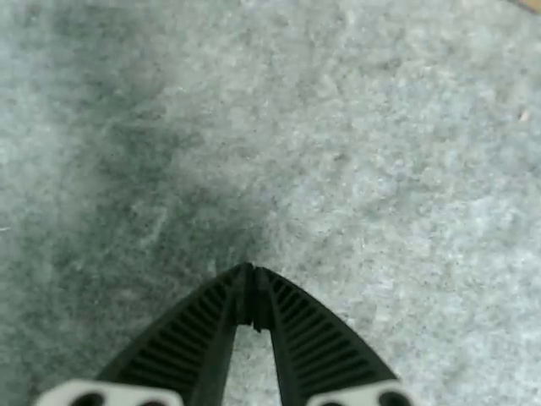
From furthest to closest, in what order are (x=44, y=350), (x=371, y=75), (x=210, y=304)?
1. (x=371, y=75)
2. (x=44, y=350)
3. (x=210, y=304)

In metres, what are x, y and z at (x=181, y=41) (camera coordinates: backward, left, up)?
(-0.148, 0.038, 0.062)

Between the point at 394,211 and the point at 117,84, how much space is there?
11.4 cm

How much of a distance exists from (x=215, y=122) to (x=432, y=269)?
0.10m

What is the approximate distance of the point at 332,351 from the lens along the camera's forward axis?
8.9cm

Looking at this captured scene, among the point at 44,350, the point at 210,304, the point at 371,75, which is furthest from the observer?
the point at 371,75

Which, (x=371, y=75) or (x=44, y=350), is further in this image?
(x=371, y=75)

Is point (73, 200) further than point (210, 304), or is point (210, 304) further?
point (73, 200)

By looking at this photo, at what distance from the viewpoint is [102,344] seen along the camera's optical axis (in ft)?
0.42

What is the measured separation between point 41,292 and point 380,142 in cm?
13.2

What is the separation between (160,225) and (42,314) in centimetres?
4.9

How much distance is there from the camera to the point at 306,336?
0.306 feet

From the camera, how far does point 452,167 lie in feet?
0.47

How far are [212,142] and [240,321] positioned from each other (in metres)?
0.07

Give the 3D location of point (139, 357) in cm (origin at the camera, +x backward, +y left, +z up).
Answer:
(-8.3, 3.1, -3.3)

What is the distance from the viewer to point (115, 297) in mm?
132

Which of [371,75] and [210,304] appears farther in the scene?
[371,75]

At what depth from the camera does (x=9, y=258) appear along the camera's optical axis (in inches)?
5.20

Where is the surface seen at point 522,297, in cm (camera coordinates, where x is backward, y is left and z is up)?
(-13.8, -8.8, -3.4)

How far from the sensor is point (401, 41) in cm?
15.2

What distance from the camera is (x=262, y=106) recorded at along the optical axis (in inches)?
5.71

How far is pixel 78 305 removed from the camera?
0.429 feet

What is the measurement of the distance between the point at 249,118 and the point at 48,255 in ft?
0.28
